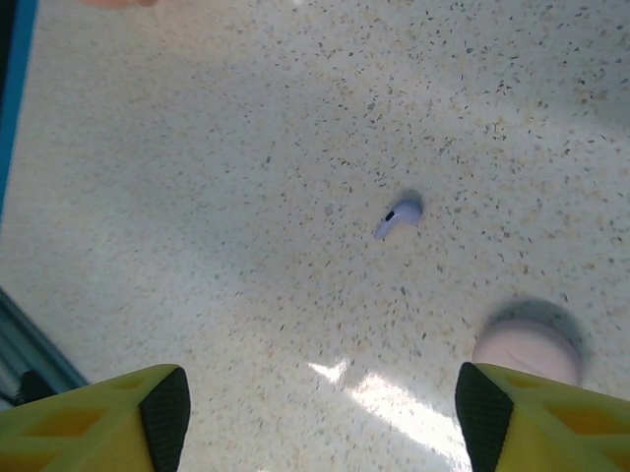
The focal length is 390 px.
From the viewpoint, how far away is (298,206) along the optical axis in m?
0.274

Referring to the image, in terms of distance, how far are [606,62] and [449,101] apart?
0.242 ft

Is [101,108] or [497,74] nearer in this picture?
[497,74]

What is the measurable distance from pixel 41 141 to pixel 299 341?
0.409 meters

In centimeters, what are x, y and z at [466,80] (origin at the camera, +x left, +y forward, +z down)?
(-8.4, 21.6, -9.0)

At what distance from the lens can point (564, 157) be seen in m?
0.194

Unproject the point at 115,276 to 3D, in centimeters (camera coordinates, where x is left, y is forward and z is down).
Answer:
(20.1, 38.4, 3.7)

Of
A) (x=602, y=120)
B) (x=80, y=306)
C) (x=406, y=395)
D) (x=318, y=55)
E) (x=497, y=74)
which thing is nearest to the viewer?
(x=602, y=120)

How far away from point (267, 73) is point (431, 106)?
0.128 metres

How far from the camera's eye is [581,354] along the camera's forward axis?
0.192 meters

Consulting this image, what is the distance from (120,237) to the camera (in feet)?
1.244

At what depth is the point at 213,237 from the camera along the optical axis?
316 millimetres

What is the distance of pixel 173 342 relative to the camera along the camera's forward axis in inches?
13.52

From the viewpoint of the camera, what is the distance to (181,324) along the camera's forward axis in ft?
1.108

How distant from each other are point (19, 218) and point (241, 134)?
0.376 m

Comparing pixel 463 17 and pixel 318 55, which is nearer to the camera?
pixel 463 17

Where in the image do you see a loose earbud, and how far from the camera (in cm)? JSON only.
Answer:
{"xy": [399, 214], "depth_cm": 22.5}

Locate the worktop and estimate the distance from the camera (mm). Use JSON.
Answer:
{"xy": [197, 147], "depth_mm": 323}

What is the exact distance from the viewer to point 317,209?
0.874 ft
